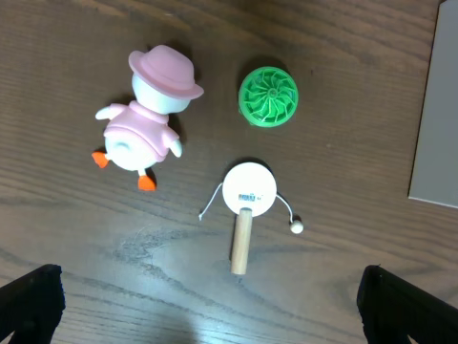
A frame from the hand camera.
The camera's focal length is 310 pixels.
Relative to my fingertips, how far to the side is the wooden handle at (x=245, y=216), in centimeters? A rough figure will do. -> Estimate: 4cm to the right.
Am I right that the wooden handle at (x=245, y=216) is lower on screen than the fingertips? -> No.
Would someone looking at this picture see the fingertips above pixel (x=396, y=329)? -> Yes.
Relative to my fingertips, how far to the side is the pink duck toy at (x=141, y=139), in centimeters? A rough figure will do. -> Estimate: 5cm to the left.
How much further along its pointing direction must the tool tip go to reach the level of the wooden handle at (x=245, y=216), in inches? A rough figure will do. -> I'd say 7in.
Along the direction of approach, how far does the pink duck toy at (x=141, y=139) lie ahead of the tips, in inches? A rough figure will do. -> That'd be 6in.
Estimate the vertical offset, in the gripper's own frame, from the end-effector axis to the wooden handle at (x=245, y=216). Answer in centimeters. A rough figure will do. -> Move 9cm down.
